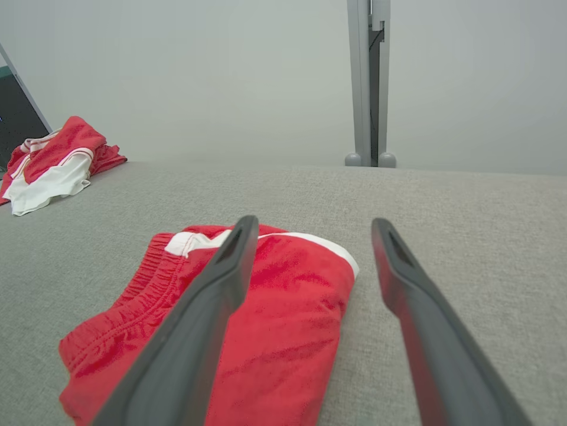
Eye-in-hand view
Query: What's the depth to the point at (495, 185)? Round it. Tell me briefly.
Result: About 29 centimeters.
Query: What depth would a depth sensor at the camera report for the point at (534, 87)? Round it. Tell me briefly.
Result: The camera is 45 centimeters from the point at (534, 87).
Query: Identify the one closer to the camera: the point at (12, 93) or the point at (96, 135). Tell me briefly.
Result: I'd say the point at (96, 135).
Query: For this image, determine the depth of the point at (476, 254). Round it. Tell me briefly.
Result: Looks like 21 centimeters.
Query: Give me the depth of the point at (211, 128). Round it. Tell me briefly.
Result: Somewhere near 77 centimeters.
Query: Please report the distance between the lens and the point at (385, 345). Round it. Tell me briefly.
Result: Roughly 17 centimeters.
